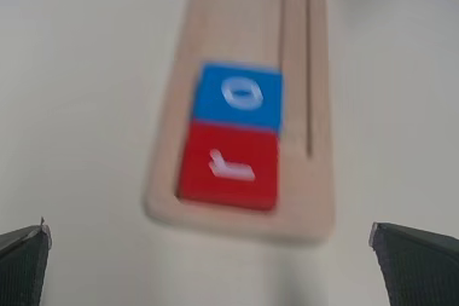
With fingers that open to 55 mm, is the red block at x=228, y=168 too wide for the gripper to close around it? Return a boolean.
=> False
Looking at the gripper camera image, is the blue block at x=237, y=93 narrower than 40 mm? Return a boolean.
=> True
Tell me the move, in the camera's own directions (left/right, up/down, forward/back), that brings the red block at x=228, y=168 to where the blue block at x=237, y=93 is. (in mm)
=> 5 mm right, then 27 mm up, then 17 mm forward
